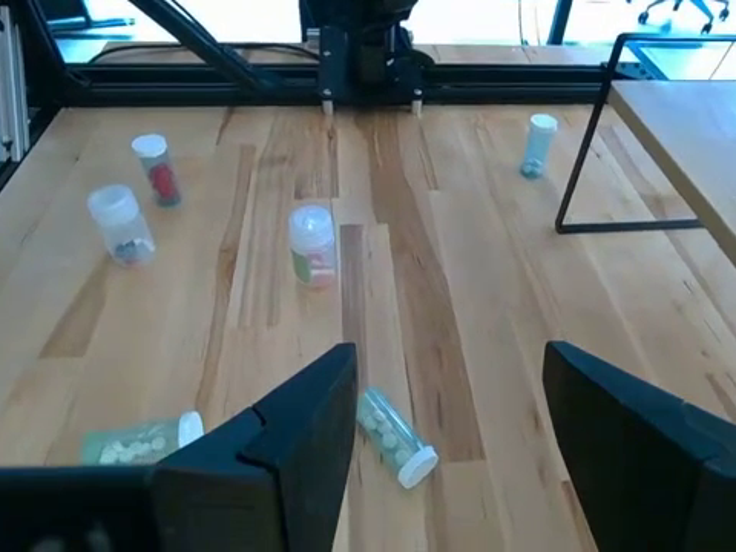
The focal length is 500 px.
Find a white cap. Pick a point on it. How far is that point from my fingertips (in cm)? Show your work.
Where the fingertips would meet: pixel (461, 362), depth ≈ 10.9 cm
White cap: pixel (423, 460), depth ≈ 29.1 cm
Forward = object depth − fingertip depth = 29.1 − 10.9 = 18.2 cm
Right of the fingertips ≈ -0.4 cm
Down from the fingertips ≈ 8.9 cm
Straight-line distance = √(forward² + right² + down²) = √(18.2² + (-0.4)² + 8.9²) = 20.3 cm
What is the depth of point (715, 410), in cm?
34.9
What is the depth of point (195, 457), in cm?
5.9
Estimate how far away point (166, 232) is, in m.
0.43
